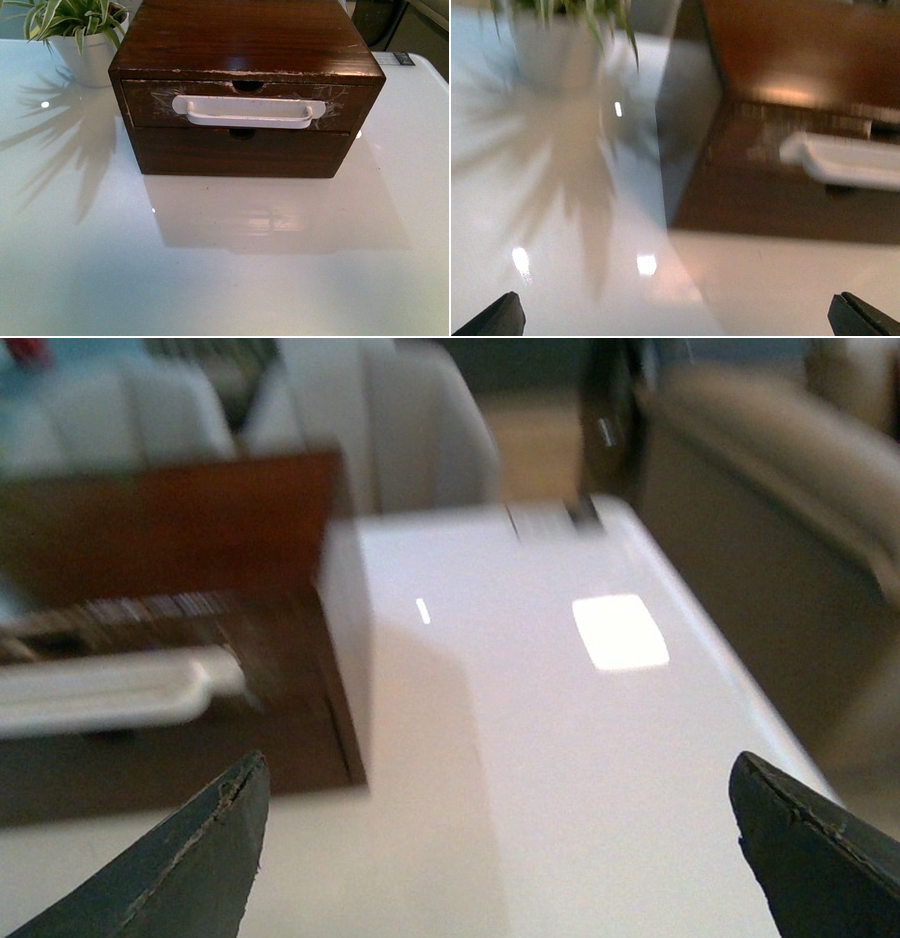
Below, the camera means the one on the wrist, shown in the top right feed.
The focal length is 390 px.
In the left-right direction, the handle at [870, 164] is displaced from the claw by 21.7 cm right.
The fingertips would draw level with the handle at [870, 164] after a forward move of 27.3 cm.
